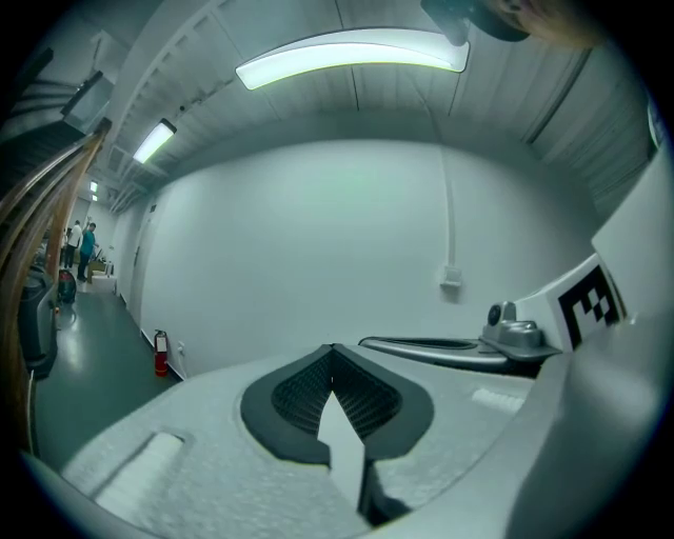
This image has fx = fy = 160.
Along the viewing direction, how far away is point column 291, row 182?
About 93.7 cm
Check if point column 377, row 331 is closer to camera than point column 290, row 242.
Yes
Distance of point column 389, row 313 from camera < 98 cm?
Yes
